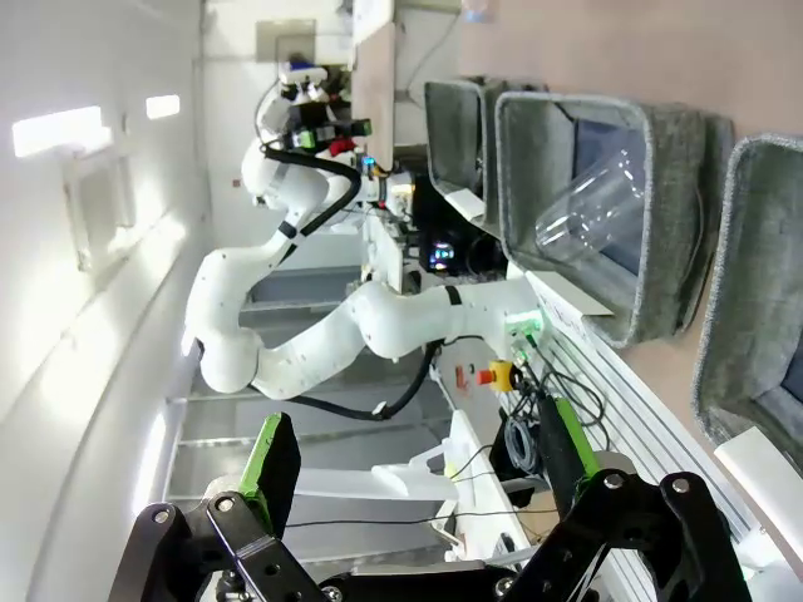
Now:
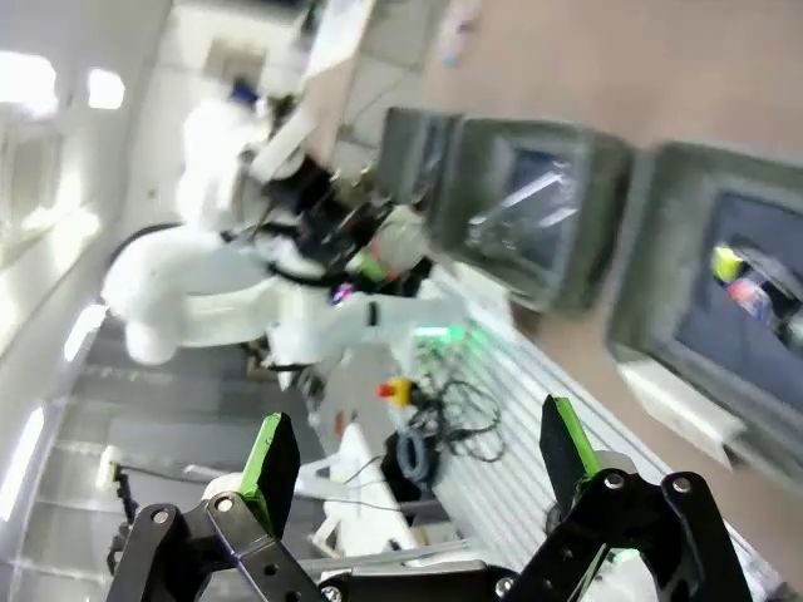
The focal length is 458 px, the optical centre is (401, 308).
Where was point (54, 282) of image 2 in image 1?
[153, 292]
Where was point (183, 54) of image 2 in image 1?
[231, 44]
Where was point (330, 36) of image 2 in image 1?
[366, 3]
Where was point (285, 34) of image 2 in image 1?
[328, 2]
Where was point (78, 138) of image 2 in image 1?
[143, 153]
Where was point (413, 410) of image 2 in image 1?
[518, 396]
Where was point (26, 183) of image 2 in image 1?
[100, 212]
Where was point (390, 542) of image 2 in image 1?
[502, 536]
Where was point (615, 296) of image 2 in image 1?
[705, 351]
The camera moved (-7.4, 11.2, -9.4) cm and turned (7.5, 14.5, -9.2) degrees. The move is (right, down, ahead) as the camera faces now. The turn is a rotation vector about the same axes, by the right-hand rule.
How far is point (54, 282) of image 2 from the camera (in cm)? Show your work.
In image 1: (153, 292)
Lens distortion: too large to triangulate
Depth ≈ 308.0 cm
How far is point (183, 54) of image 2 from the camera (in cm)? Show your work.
In image 1: (231, 44)
Lens distortion: too large to triangulate
Depth ≈ 494.1 cm
